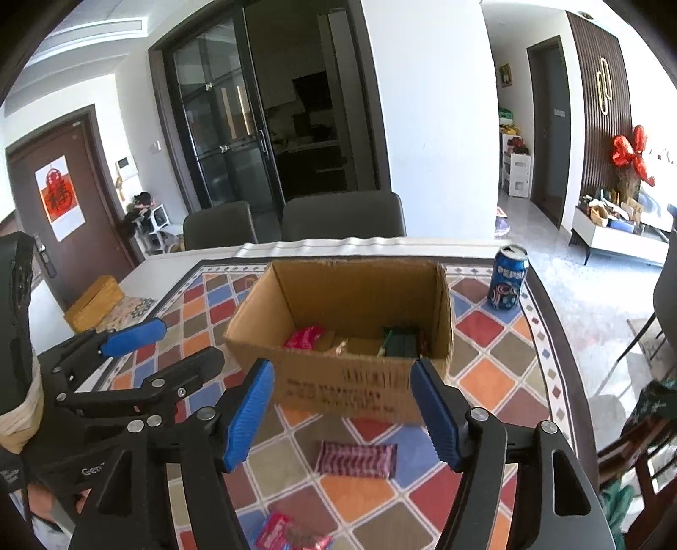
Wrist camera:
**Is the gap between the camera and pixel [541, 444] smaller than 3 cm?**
no

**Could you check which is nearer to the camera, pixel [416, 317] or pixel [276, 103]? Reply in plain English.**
Pixel [416, 317] sits closer.

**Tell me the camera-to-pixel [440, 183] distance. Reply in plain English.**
Maybe 121.5 cm.

